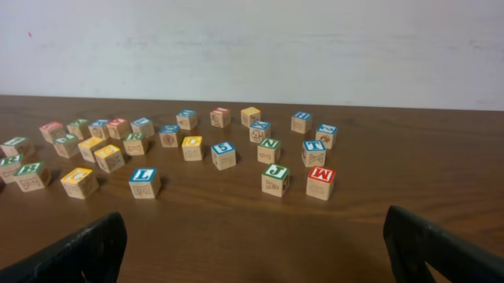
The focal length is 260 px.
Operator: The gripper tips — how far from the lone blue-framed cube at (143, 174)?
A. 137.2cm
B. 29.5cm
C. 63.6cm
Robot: B
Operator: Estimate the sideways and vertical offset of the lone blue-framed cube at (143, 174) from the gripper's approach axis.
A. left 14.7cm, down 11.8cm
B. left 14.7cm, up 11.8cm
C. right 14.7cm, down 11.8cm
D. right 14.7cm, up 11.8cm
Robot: A
